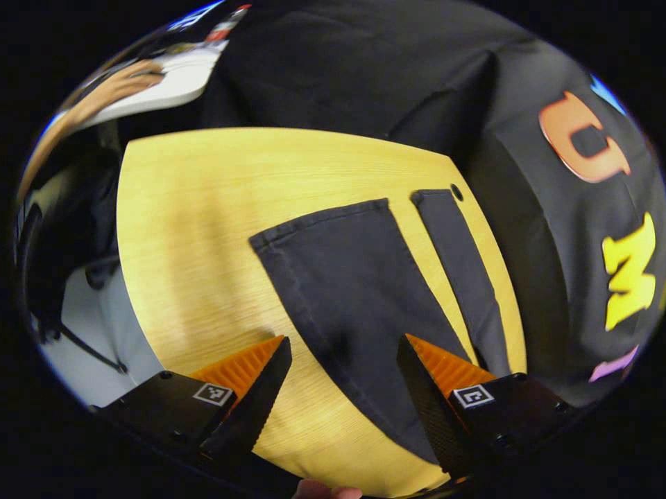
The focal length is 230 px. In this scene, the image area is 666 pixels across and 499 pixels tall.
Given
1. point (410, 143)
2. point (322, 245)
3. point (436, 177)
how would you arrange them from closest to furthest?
point (322, 245), point (436, 177), point (410, 143)

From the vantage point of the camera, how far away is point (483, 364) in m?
0.294

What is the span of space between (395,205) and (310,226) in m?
0.136

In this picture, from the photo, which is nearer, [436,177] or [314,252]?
[314,252]

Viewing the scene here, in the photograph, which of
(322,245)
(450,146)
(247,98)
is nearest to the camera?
(322,245)

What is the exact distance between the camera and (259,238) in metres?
0.180

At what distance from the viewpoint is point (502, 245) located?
0.539 meters

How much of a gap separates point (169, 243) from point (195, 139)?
0.133 m

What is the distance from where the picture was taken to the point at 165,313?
0.123m

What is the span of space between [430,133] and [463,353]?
28.06 inches

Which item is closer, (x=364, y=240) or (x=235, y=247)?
(x=235, y=247)

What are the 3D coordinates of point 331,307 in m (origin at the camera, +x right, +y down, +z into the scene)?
(-0.001, 0.059, 0.193)

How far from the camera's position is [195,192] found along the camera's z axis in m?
0.164

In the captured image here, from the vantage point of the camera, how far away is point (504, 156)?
43.9 centimetres

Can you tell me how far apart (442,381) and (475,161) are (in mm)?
696

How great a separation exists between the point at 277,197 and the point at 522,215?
0.646 m

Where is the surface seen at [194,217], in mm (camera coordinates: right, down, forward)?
(-116, -31, 159)

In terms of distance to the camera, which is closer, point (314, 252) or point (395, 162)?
point (314, 252)

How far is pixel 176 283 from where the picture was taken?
0.136 metres

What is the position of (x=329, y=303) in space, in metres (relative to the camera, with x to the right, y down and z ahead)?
(-0.003, 0.055, 0.193)

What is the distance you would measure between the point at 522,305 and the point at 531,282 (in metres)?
0.100

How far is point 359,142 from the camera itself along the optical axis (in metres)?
0.301

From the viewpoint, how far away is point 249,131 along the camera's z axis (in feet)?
0.698
